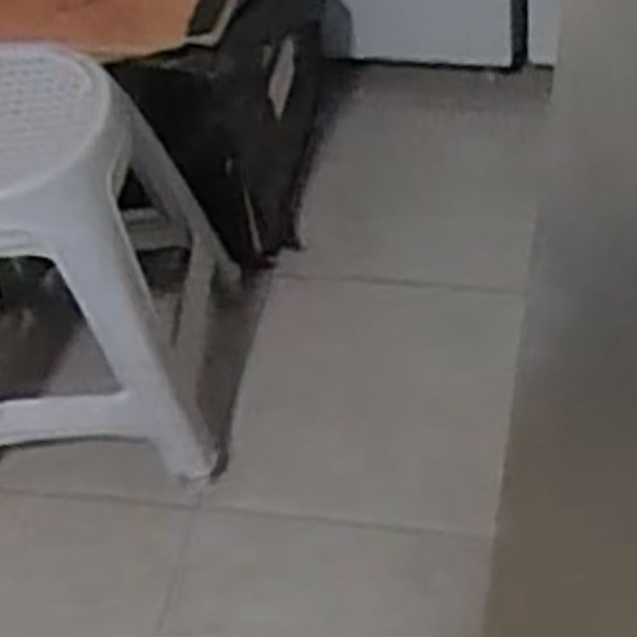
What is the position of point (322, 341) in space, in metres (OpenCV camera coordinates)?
(0.006, 0.032, 1.784)

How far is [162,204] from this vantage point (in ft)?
5.800

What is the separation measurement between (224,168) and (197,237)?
0.397ft

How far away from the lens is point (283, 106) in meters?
1.906

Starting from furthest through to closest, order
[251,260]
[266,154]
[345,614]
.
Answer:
1. [251,260]
2. [266,154]
3. [345,614]

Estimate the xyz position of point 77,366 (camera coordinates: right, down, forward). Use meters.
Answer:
(-0.290, 0.057, 1.558)

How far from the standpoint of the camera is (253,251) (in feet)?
6.149

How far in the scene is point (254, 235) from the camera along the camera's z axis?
184.7 cm

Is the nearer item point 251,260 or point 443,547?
point 443,547

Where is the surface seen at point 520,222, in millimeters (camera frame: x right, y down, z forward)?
(299, -142, 1845)

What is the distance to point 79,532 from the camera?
1613mm

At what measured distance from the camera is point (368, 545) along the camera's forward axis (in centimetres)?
155.7

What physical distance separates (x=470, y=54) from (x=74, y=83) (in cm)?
77.2

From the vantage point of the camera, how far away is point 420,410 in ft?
5.498

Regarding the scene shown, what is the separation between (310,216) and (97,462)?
0.530 metres

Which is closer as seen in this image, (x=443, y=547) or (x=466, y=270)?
(x=443, y=547)

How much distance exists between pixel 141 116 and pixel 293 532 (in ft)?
1.897

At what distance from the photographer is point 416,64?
6.898 ft

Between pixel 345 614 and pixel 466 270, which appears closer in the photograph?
pixel 345 614

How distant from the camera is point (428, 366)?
5.646 ft

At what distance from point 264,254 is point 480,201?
34.0cm

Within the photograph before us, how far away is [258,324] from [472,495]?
0.432 m

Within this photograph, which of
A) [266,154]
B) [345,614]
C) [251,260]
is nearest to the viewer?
[345,614]
